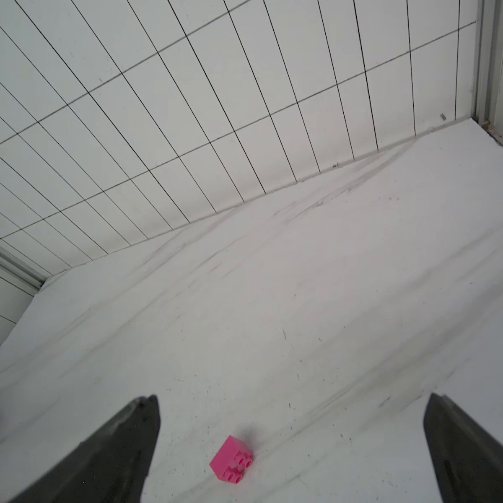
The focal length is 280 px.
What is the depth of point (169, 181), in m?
0.625
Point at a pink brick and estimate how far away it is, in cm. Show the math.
Location: (232, 459)
Edges: (218, 451), (245, 470)
Apparent size = sqrt((245 - 218)**2 + (470 - 451)**2) = 33 px
Real size ~ 3.6 cm
Depth = focal length * real size / apparent size = 280 * 3.6 / 33 = 30.5 cm
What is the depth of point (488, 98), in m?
0.506
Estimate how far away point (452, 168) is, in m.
0.458
